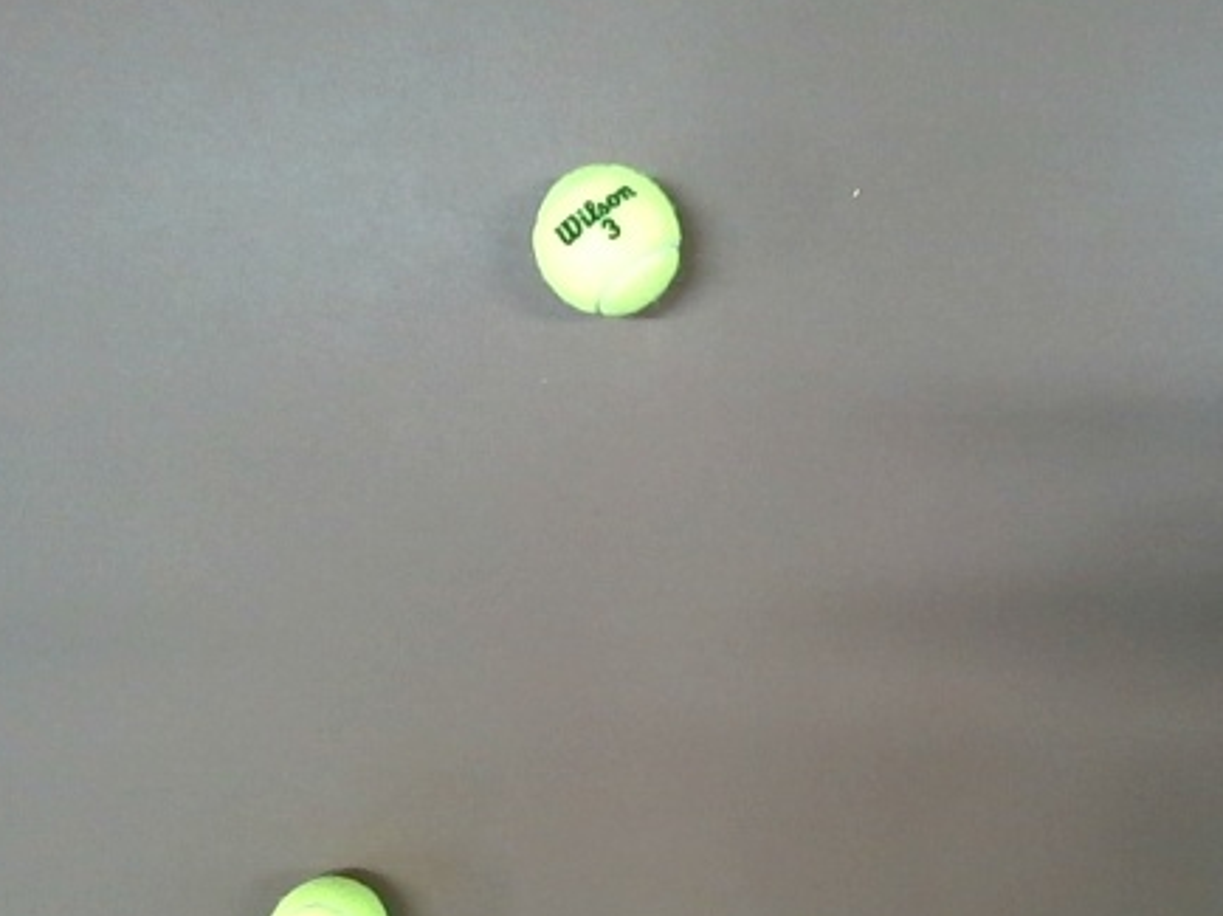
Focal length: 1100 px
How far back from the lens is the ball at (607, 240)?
That's 49.1cm.
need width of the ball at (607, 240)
About 7.0cm, judging by the image.
